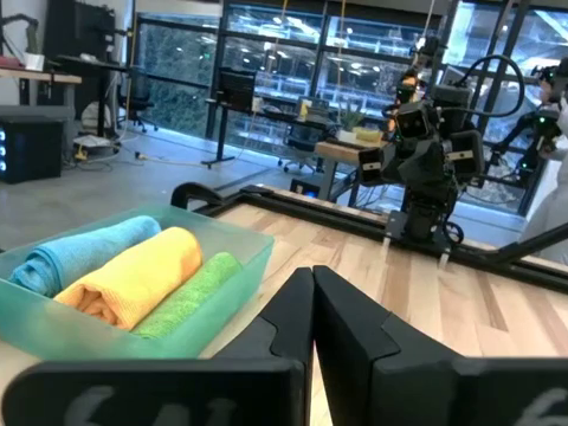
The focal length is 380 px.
Do you have the basket in sight? Reply YES or NO. -> YES
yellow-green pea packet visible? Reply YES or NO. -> NO
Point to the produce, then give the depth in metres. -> produce not found
